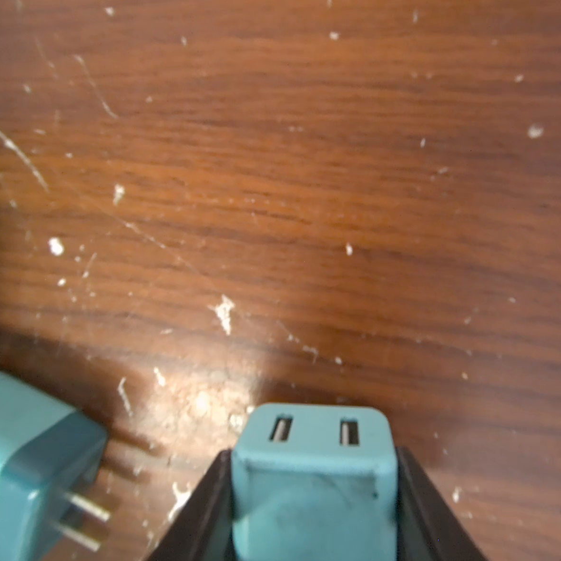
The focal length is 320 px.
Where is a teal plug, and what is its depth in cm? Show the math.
Position in the image: (311, 455)
Edges: (232, 487), (397, 487)
Size in the image = 397 - 232 = 165 px
True size ≈ 3.8 cm
Depth = focal length * true size / size in the image = 320 * 3.8 / 165 = 7.4 cm
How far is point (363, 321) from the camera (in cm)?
9.3
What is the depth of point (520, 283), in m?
0.085
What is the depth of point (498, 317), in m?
0.088
